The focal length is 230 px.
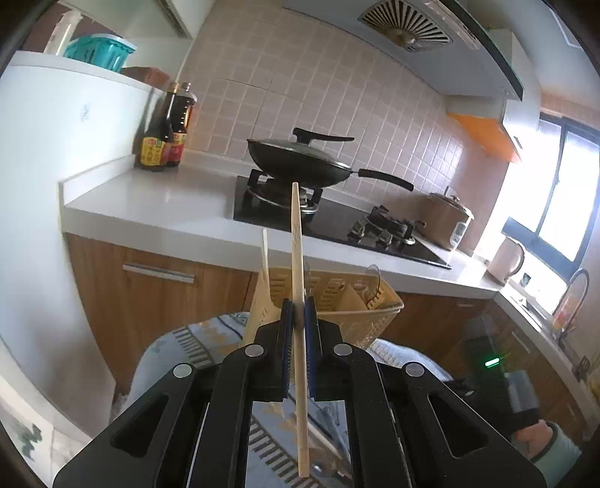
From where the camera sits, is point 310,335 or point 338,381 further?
point 310,335

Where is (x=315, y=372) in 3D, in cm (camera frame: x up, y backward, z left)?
(-4.3, -7.2, -0.5)

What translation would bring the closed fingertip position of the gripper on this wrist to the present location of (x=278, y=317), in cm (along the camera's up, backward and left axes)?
(-2.5, -6.6, 1.8)

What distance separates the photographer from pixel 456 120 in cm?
90.3

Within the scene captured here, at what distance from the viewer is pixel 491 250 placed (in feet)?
3.887

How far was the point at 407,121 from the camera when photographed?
88.1cm

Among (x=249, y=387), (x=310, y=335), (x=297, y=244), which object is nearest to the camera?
(x=249, y=387)

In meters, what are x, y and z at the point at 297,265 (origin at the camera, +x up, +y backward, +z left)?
(-0.010, -0.136, 0.002)

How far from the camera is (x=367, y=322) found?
0.259 meters

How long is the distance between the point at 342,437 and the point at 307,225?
1.418 ft

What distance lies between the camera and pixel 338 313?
0.727 ft

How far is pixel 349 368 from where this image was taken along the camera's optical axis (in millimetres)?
69

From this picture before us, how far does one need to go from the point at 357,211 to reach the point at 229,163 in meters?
0.529

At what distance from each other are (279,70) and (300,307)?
2.960ft

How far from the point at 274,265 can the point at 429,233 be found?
3.101ft

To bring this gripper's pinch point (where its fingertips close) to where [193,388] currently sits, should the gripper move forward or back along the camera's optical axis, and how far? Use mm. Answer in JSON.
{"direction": "back", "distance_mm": 72}

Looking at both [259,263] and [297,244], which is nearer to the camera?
[297,244]

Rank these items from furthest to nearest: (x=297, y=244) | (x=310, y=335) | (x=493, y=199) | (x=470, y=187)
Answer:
(x=470, y=187) → (x=493, y=199) → (x=297, y=244) → (x=310, y=335)

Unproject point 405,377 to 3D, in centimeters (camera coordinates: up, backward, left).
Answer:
(-4.2, -6.1, -3.4)

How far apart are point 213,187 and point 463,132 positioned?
4.410ft

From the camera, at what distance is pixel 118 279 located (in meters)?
0.338

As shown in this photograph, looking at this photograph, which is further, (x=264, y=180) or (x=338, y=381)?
(x=264, y=180)

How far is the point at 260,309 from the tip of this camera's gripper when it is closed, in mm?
102

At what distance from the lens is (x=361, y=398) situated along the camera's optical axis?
0.054 m

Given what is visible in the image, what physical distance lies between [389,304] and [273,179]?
48.0 cm

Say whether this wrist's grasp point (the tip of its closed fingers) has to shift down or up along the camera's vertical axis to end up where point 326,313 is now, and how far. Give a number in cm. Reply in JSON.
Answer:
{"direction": "down", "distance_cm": 2.8}

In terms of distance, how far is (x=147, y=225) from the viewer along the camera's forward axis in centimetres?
30.1
